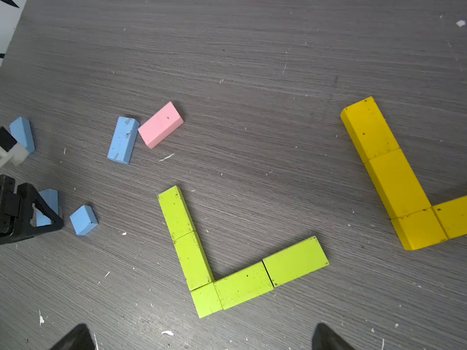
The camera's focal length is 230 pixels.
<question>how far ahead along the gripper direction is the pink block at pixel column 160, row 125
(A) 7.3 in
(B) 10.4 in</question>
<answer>(B)</answer>
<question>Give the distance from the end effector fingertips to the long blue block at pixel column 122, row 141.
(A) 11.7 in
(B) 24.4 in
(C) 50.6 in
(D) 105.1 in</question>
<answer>(A)</answer>
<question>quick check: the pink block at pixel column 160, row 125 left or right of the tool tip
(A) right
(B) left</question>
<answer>(B)</answer>
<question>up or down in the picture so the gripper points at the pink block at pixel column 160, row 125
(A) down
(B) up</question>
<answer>(B)</answer>
